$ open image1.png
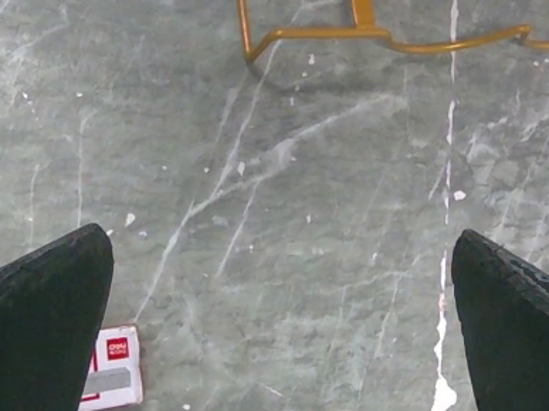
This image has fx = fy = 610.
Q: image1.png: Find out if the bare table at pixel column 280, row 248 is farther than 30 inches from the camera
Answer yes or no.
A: no
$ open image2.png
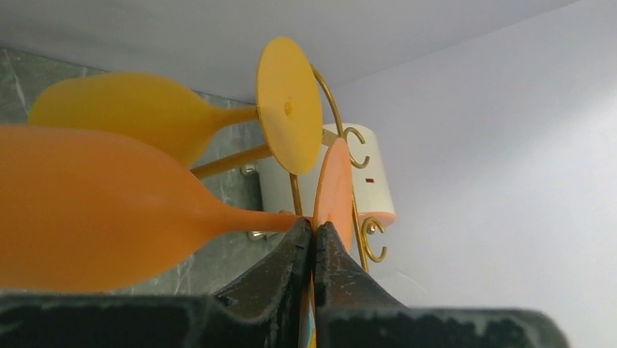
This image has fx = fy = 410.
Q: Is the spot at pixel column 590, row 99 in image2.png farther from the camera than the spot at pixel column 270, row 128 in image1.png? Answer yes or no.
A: yes
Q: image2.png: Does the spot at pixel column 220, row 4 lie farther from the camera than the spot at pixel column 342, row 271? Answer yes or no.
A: yes
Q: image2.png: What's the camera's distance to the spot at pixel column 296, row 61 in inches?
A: approximately 9.2 inches
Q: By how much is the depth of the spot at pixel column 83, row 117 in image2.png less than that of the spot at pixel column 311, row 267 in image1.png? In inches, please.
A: 3.6 inches
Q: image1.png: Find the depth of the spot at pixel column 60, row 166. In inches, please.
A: approximately 12.6 inches
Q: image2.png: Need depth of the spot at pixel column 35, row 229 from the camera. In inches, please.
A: approximately 6.5 inches
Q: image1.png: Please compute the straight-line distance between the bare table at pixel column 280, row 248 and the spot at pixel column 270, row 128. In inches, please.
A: approximately 2.8 inches
